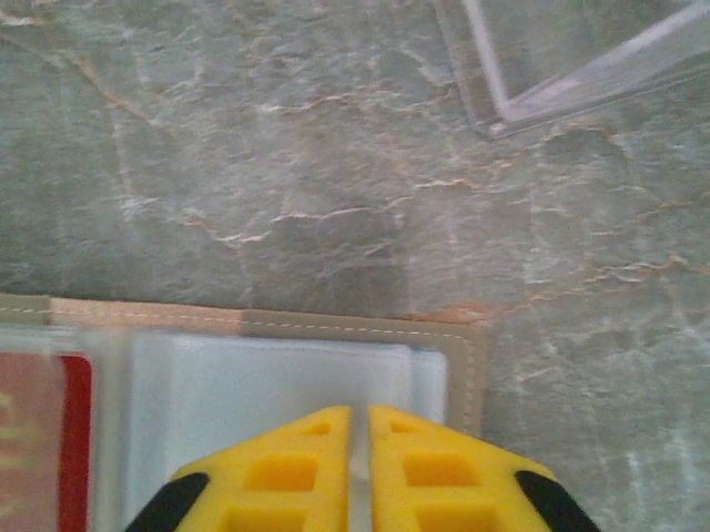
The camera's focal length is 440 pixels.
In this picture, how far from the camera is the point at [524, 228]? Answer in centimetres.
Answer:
10.5cm.
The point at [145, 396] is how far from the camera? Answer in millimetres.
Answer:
102mm.
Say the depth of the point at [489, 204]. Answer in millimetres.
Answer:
105mm.
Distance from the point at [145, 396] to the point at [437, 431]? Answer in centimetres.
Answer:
6.9cm.
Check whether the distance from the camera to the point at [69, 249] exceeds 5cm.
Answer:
Yes.
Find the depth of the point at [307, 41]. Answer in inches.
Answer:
4.0in.
